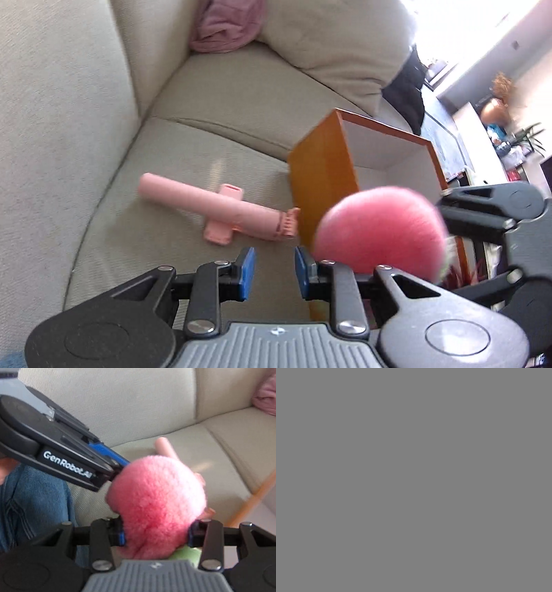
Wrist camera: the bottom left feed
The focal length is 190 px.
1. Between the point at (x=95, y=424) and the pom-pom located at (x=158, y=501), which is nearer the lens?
The pom-pom located at (x=158, y=501)
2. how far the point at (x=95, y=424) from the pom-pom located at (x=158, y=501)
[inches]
12.8 inches
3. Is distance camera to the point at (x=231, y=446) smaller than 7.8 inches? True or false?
False
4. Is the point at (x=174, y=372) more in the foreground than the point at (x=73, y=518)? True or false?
False
